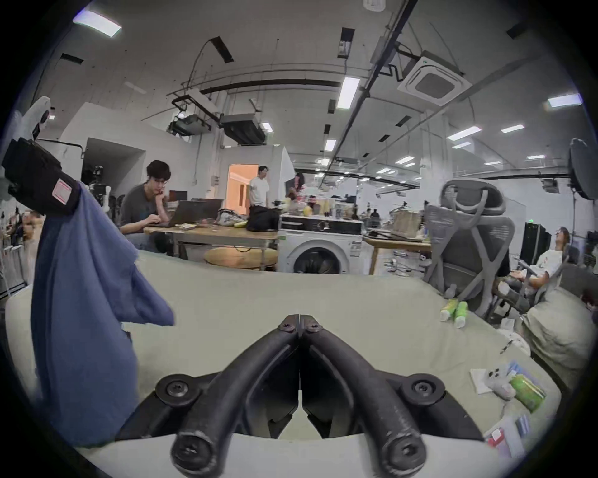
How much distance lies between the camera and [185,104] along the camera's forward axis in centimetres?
344.7

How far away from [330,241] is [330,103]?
6.773m

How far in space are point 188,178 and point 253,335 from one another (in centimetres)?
636.8

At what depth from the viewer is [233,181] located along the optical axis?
6.084 meters

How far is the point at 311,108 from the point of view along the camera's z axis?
585.4 centimetres

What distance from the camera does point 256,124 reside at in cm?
455.5

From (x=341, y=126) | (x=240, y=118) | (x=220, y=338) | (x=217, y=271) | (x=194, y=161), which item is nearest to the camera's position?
(x=220, y=338)

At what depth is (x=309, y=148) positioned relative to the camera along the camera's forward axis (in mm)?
7395

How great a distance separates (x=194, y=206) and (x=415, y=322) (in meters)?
1.454

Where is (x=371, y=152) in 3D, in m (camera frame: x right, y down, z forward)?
(3.572, -4.270, 7.571)

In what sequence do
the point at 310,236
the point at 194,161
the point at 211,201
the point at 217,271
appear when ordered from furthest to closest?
the point at 194,161
the point at 211,201
the point at 310,236
the point at 217,271

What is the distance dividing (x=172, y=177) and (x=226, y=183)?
6.525ft

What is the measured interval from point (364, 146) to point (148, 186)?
8794mm

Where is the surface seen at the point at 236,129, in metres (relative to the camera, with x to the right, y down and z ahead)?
(-1.875, -3.285, 4.426)

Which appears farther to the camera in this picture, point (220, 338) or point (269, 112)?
point (269, 112)

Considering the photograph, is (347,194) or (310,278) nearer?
(310,278)

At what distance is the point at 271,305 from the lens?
0.571 meters

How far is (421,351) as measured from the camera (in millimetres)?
330

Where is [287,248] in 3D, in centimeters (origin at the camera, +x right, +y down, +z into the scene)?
(-8.1, 6.2, 121.9)

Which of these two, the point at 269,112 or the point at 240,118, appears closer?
the point at 240,118

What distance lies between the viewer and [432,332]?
402 mm

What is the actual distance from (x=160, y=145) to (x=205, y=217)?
4.619m

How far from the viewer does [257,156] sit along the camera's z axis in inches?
225.98
